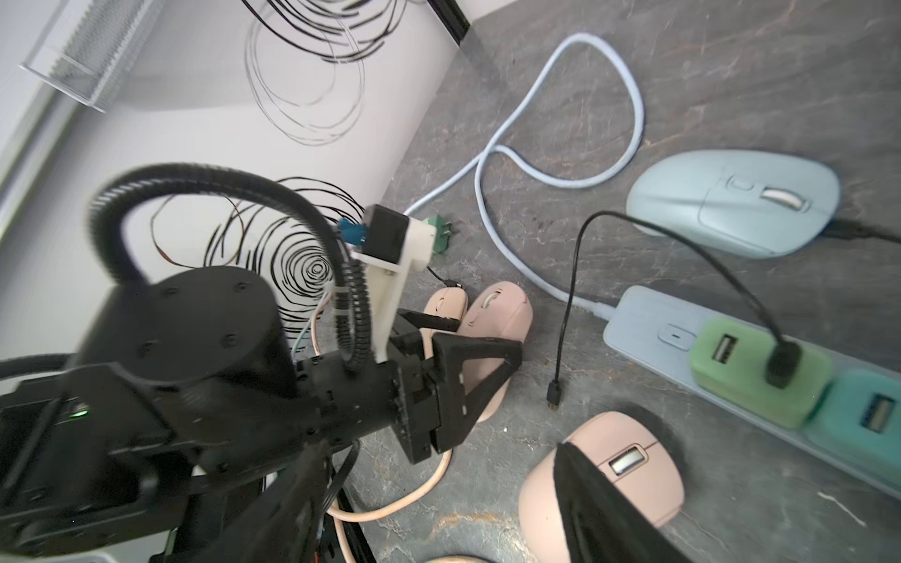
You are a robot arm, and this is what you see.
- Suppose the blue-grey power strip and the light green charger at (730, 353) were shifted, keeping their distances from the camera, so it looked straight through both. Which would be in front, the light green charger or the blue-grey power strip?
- the light green charger
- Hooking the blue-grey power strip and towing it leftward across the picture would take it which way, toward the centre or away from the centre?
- toward the centre
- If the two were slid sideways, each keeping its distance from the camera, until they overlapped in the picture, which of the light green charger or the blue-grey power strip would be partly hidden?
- the blue-grey power strip
